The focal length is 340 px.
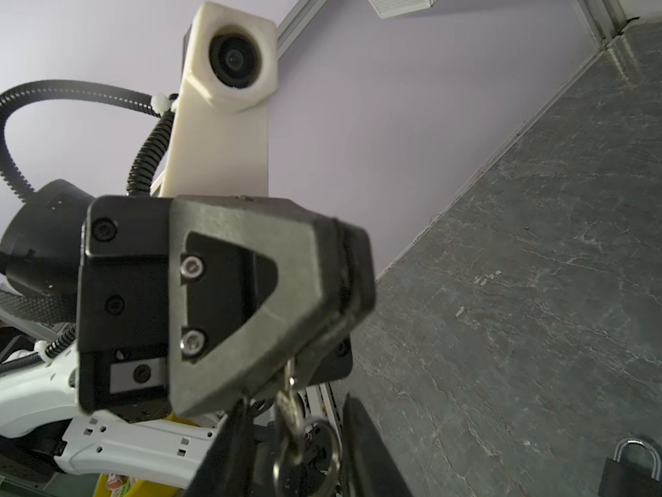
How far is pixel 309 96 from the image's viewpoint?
53.9cm

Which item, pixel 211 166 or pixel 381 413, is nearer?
pixel 211 166

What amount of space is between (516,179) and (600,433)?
33.6 centimetres

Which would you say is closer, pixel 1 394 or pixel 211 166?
pixel 211 166

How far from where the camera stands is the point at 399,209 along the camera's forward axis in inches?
25.61

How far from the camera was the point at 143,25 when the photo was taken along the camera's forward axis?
0.446 metres

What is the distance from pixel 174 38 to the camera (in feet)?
1.514

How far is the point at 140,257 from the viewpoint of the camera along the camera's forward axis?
114 millimetres

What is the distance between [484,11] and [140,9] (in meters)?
0.531

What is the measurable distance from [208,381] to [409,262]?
1.811 ft

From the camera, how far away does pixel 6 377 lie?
29.8 cm

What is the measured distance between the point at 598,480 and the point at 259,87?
15.14 inches

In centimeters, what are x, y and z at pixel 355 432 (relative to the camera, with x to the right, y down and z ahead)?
(0.5, 3.7, 7.9)

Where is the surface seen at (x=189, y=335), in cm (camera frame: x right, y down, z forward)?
(-4.3, 2.4, 10.3)

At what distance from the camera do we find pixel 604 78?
53.9 centimetres

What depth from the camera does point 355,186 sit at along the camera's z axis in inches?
24.27

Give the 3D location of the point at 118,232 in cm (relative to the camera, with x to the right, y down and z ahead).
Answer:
(-7.2, -0.5, 11.0)

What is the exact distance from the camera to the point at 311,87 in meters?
0.534

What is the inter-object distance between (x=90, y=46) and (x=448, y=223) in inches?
23.84

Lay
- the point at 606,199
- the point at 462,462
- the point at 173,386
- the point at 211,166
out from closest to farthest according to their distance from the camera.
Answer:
the point at 173,386 < the point at 211,166 < the point at 462,462 < the point at 606,199

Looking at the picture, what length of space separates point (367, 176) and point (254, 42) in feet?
1.613

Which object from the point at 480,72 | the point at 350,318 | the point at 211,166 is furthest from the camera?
the point at 480,72

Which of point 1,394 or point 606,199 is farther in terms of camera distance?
point 606,199
